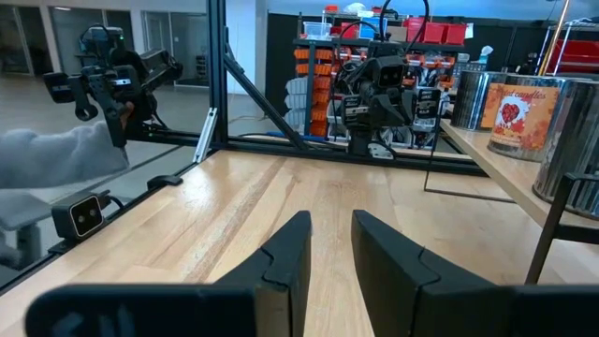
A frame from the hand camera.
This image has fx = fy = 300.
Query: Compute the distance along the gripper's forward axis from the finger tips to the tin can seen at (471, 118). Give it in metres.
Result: 0.369 m
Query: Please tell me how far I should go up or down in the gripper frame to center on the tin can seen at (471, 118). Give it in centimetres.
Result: 3.4 cm down
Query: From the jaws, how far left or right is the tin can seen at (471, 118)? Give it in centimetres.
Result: 25.5 cm right
